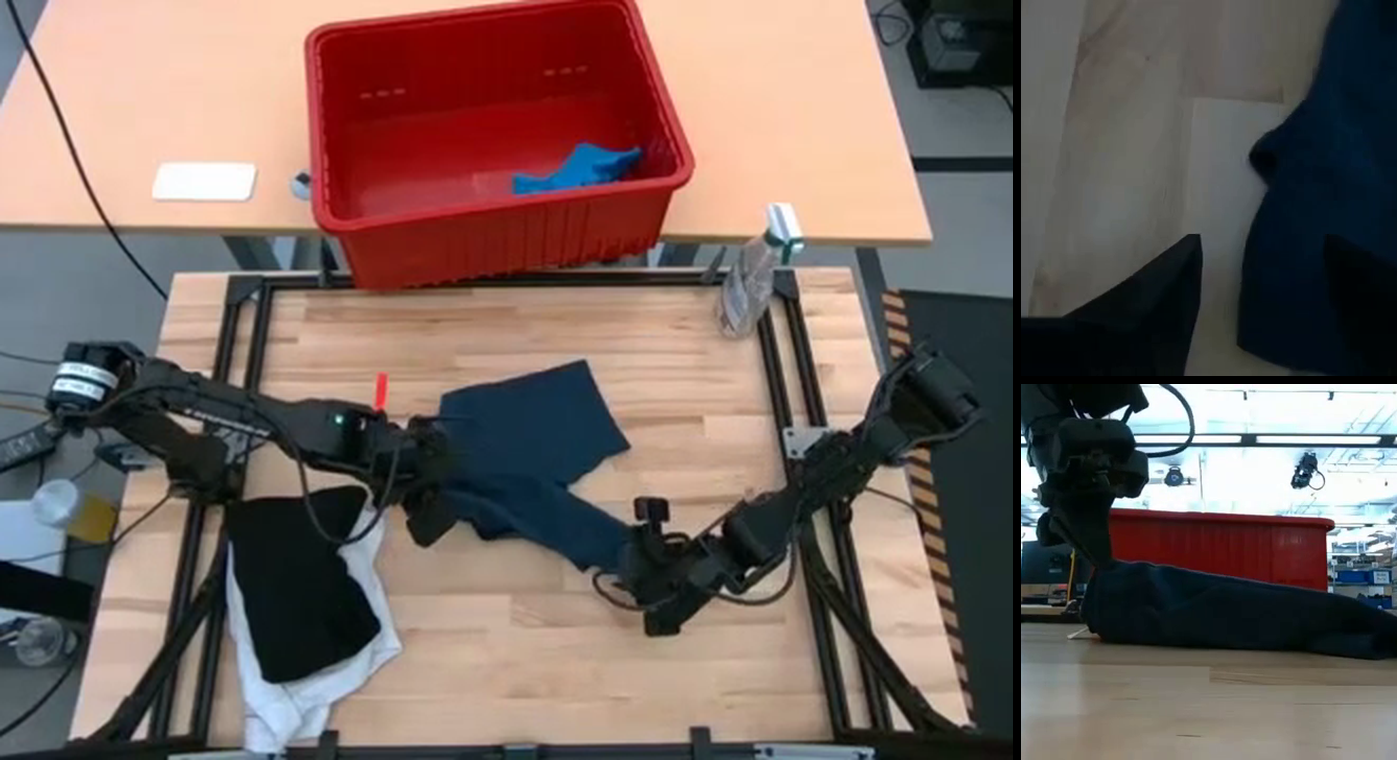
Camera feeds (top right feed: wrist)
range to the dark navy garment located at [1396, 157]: 13.7 centimeters.
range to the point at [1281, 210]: 12.8 centimeters.
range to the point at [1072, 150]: 13.8 centimeters.
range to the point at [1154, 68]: 15.3 centimeters.
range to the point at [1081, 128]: 14.2 centimeters.
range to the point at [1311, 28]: 16.7 centimeters.
